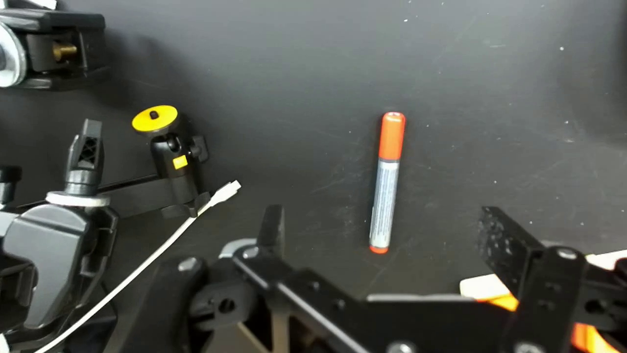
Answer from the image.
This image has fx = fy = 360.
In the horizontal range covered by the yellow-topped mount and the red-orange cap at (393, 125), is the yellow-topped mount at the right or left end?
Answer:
left
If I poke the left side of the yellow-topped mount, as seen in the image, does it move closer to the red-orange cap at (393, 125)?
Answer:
yes
